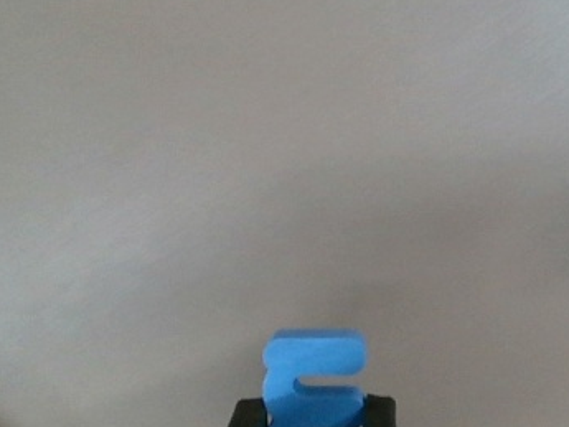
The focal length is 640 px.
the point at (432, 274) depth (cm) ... 25.2
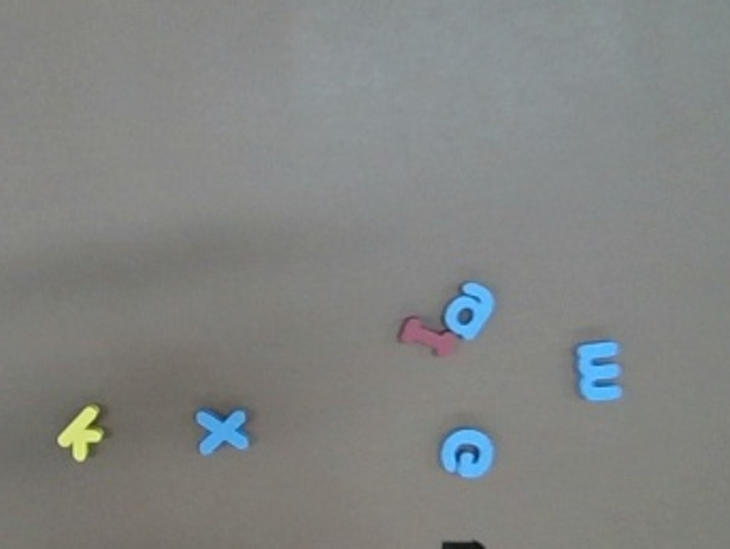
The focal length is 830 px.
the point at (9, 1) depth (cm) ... 47.5
